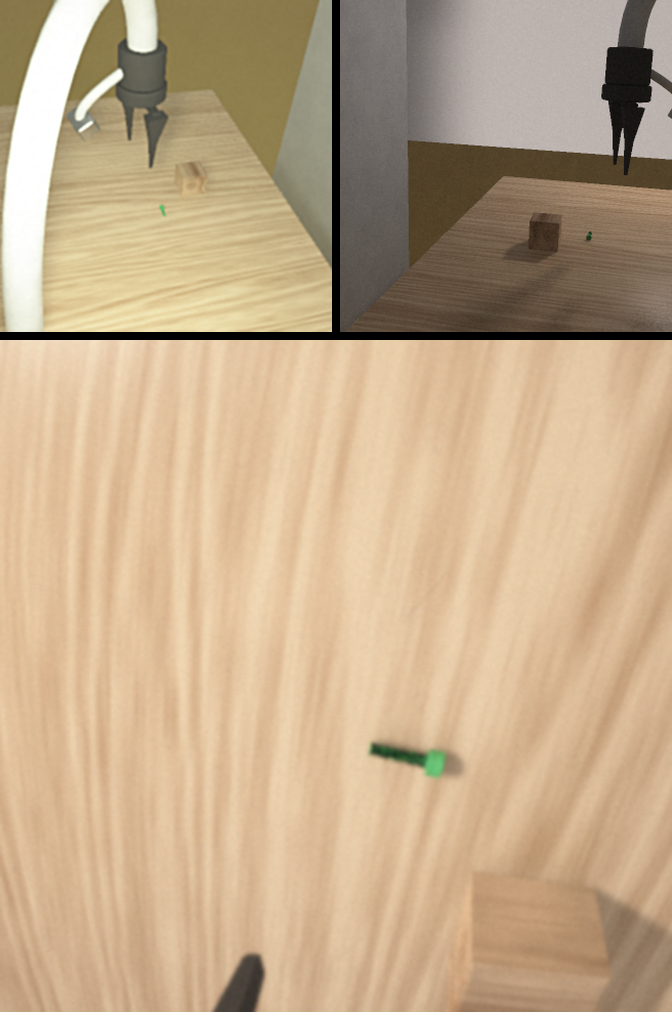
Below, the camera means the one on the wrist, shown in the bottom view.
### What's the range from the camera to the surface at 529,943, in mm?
227

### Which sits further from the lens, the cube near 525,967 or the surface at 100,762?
surface at 100,762

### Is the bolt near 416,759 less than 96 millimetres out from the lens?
Nope

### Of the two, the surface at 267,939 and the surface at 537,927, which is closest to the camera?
surface at 537,927

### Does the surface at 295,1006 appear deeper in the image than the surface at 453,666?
Yep

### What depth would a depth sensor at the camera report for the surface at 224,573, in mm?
226

